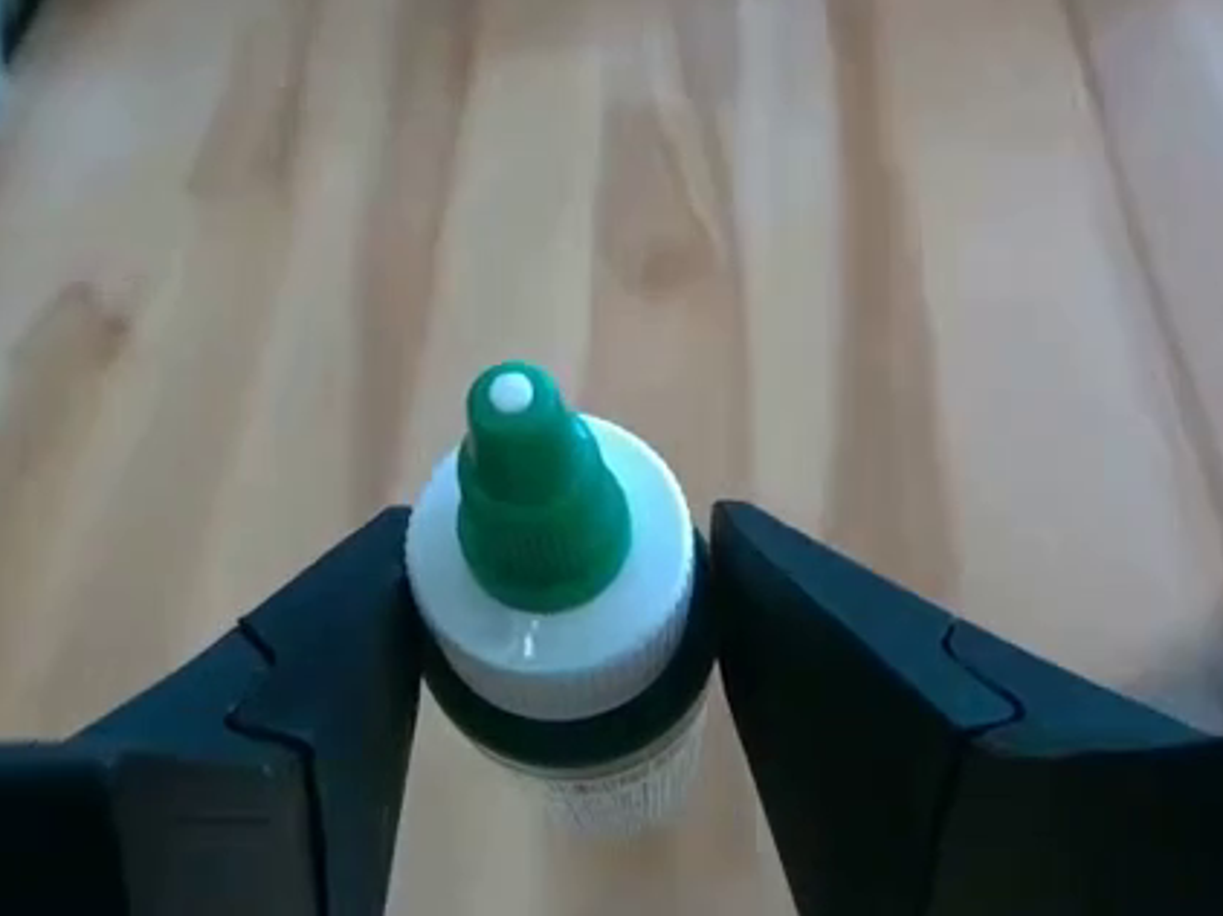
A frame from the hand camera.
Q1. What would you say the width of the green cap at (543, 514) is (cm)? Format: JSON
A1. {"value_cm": 1.5}

